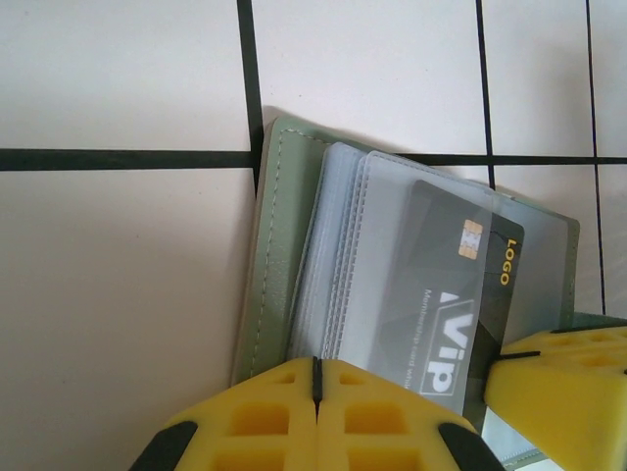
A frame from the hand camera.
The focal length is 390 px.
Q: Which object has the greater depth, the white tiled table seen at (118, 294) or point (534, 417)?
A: Point (534, 417) is more distant.
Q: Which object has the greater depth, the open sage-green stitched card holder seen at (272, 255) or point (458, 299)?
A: Point (458, 299) is more distant.
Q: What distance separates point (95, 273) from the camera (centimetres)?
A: Close to 7.5 cm.
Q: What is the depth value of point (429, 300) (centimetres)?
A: That's 10.8 cm.
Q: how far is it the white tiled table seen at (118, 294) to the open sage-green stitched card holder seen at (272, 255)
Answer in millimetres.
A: I get 33 mm.
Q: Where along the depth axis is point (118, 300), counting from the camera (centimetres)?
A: Point (118, 300) sits about 7.7 cm away.
